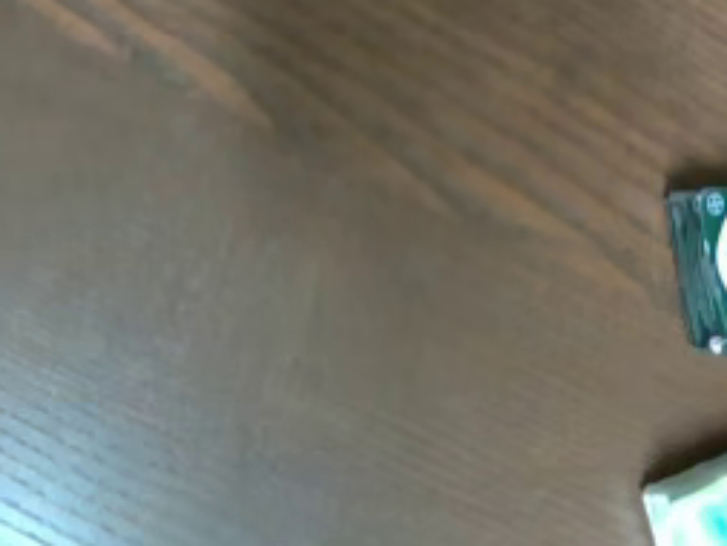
1. Find the distance between the point at column 96, row 285 and the camera. Roughly is fine. Tell me briefly.
Somewhere near 330 mm.
2. Tell me the distance from the viewpoint to the point at column 173, row 222. Roughly is fine. Answer in a sentence.
It's about 335 mm away.
3. What is the Euclidean distance between the point at column 96, row 285 and the point at column 173, row 222? Roughly is fine. Tell me briefly.
Looks like 35 mm.
4. Find the depth of the point at column 561, row 125. Roughly is fine. Tell me briefly.
Somewhere near 364 mm.
5. What is the distance between the camera and the point at column 73, row 443? Roughly is fine. Tell me briefly.
Looks like 328 mm.
6. Is the separation between the point at column 604, row 418 and the camera under 200 mm? Answer yes or no.
no
